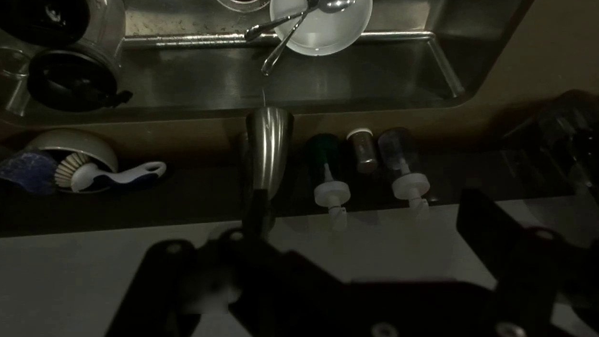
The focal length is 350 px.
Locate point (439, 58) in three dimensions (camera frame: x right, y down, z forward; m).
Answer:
(0.268, -0.212, 0.674)

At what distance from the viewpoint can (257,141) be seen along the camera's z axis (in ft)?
1.116

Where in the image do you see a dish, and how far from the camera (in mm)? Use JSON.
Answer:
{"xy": [88, 143], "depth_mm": 533}

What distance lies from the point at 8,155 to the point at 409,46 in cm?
74.5

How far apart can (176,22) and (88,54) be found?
0.242 metres

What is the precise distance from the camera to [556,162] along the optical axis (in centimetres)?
64.4

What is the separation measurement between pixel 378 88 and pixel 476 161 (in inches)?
9.81

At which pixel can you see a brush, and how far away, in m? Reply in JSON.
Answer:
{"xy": [81, 178], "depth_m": 0.539}

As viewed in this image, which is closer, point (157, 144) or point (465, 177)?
point (157, 144)

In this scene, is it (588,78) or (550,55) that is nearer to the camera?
(550,55)

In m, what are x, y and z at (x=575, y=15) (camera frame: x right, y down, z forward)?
(0.351, -0.195, 0.447)

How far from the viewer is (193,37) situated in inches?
26.35

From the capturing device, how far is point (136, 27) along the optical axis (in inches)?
25.26

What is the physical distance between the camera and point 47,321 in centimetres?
52.3

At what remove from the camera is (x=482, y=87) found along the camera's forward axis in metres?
0.541

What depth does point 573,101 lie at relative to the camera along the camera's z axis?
57.5cm

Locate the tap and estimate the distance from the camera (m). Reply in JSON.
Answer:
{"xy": [268, 147], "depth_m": 0.336}

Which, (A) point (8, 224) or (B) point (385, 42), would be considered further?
(B) point (385, 42)

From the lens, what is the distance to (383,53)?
0.701m

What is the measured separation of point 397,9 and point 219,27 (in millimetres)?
335
